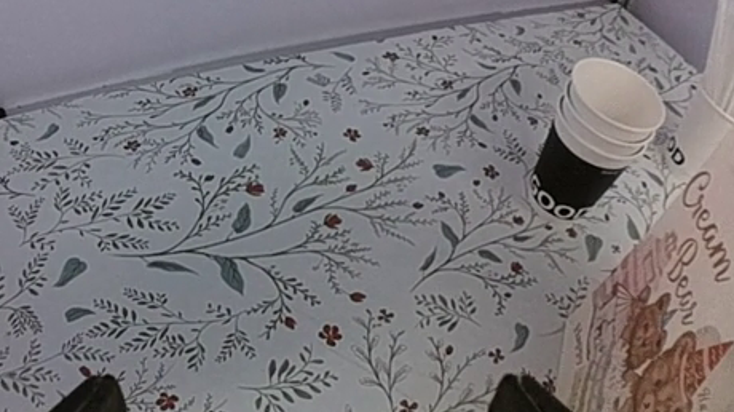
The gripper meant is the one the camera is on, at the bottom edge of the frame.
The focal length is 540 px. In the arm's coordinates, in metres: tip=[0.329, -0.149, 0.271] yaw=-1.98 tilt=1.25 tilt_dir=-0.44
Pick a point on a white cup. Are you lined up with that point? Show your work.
White cup: at (611, 99)
Where the gripper would land if it went straight down: below the image
Gap right in the image ~ 0.275 m
Gap up in the image ~ 0.293 m
Image right, in the arm's axes = (cos(yaw), sin(yaw)) = (cos(-1.98), sin(-1.98)) = (-0.398, -0.917)
Image up, in the arm's axes = (-sin(yaw), cos(yaw)) = (0.917, -0.398)
Move = gap right * image right + gap up * image up = 0.275 * (-0.398, -0.917) + 0.293 * (0.917, -0.398) = (0.159, -0.369) m
Goal = tip + move = (0.329, -0.149) + (0.159, -0.369) = (0.488, -0.518) m
Distance to move = sqrt(0.159**2 + (-0.369)**2) = 0.402 m
Lined up (within 0.02 m)? 0.402 >= 0.02, so no
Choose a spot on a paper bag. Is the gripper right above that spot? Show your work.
Paper bag: at (693, 352)
Where the gripper would land if it went straight down: below the image
Gap right in the image ~ 0.195 m
Gap up in the image ~ 0.042 m
Image right, in the arm's axes = (cos(yaw), sin(yaw)) = (cos(-1.98), sin(-1.98)) = (-0.398, -0.917)
Image up, in the arm's axes = (-sin(yaw), cos(yaw)) = (0.917, -0.398)
Move = gap right * image right + gap up * image up = 0.195 * (-0.398, -0.917) + 0.042 * (0.917, -0.398) = (-0.039, -0.196) m
Goal = tip + move = (0.329, -0.149) + (-0.039, -0.196) = (0.290, -0.345) m
Distance to move = sqrt((-0.039)**2 + (-0.196)**2) = 0.200 m
Lined up (within 0.02 m)? 0.200 >= 0.02, so no
